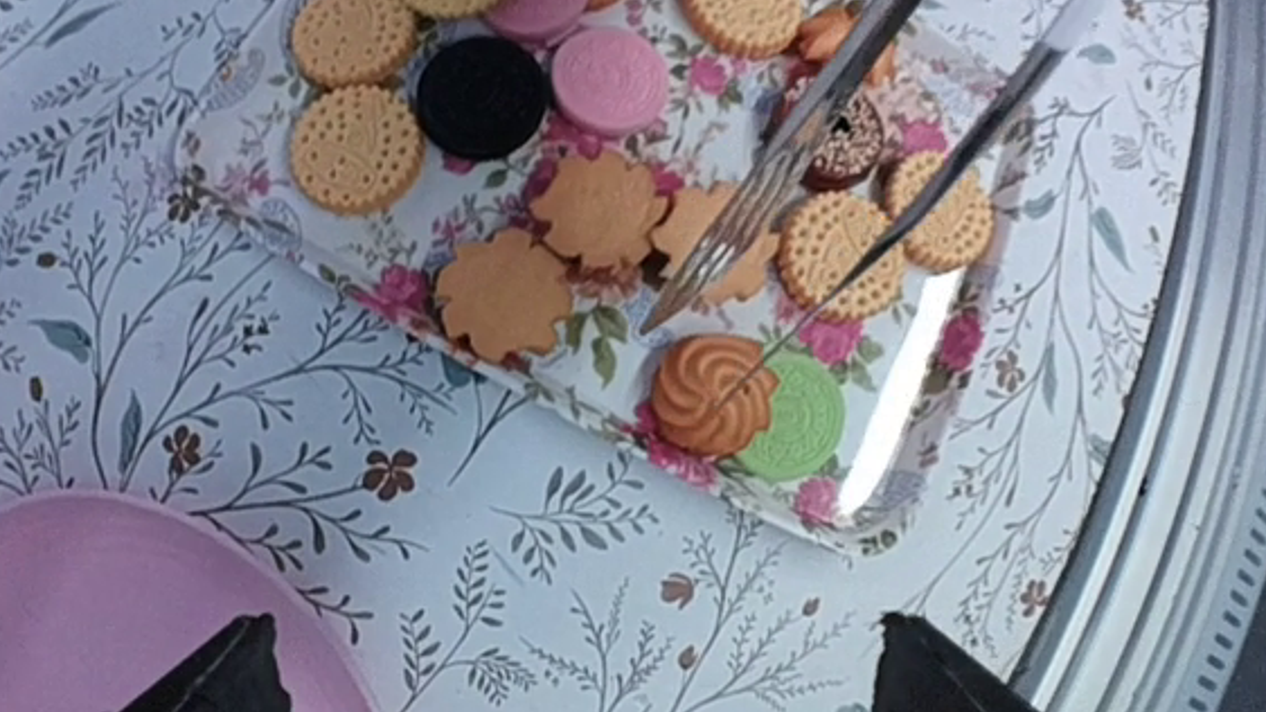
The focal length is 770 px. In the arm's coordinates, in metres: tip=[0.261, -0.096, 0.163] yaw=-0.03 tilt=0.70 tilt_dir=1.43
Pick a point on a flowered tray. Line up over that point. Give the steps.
Flowered tray: pixel (890, 361)
Going straight down, the gripper lands at: (535, 552)
Error right in the picture ≈ 0.129 m
Error up in the picture ≈ 0.063 m
Picture right, in the arm's axes = (cos(yaw), sin(yaw)) = (cos(-0.03), sin(-0.03)) = (1.000, -0.030)
Picture up, in the arm's axes = (-sin(yaw), cos(yaw)) = (0.030, 1.000)
Move = error right * picture right + error up * picture up = 0.129 * (1.000, -0.030) + 0.063 * (0.030, 1.000) = (0.131, 0.059) m
New position = tip + move = (0.261, -0.096) + (0.131, 0.059) = (0.392, -0.037) m
Distance to move = sqrt(0.131^2 + 0.059^2) = 0.144 m
Lined up before the move (within 0.02 m)? 0.144 >= 0.02, so no
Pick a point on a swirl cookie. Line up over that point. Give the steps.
Swirl cookie: pixel (701, 368)
Going straight down, the gripper lands at: (535, 552)
Error right in the picture ≈ 0.051 m
Error up in the picture ≈ 0.060 m
Picture right, in the arm's axes = (cos(yaw), sin(yaw)) = (cos(-0.03), sin(-0.03)) = (1.000, -0.030)
Picture up, in the arm's axes = (-sin(yaw), cos(yaw)) = (0.030, 1.000)
Move = error right * picture right + error up * picture up = 0.051 * (1.000, -0.030) + 0.060 * (0.030, 1.000) = (0.053, 0.058) m
New position = tip + move = (0.261, -0.096) + (0.053, 0.058) = (0.314, -0.038) m
Distance to move = sqrt(0.053^2 + 0.058^2) = 0.079 m
Lined up before the move (within 0.02 m)? 0.079 >= 0.02, so no
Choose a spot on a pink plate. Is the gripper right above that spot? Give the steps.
Pink plate: pixel (59, 609)
Going straight down, the gripper lands at: (535, 552)
Error right in the picture ≈ -0.172 m
Error up in the picture ≈ -0.034 m
Picture right, in the arm's axes = (cos(yaw), sin(yaw)) = (cos(-0.03), sin(-0.03)) = (1.000, -0.030)
Picture up, in the arm's axes = (-sin(yaw), cos(yaw)) = (0.030, 1.000)
Move = error right * picture right + error up * picture up = -0.172 * (1.000, -0.030) + (-0.034) * (0.030, 1.000) = (-0.173, -0.029) m
New position = tip + move = (0.261, -0.096) + (-0.173, -0.029) = (0.088, -0.125) m
Distance to move = sqrt((-0.173)^2 + (-0.029)^2) = 0.175 m
Lined up (within 0.02 m)? 0.175 >= 0.02, so no
